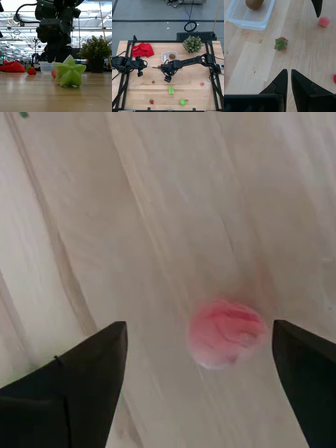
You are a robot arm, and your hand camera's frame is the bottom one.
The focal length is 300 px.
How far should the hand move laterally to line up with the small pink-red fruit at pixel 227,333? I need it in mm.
right by 12 mm
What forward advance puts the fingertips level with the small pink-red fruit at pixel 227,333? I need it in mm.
~5 mm
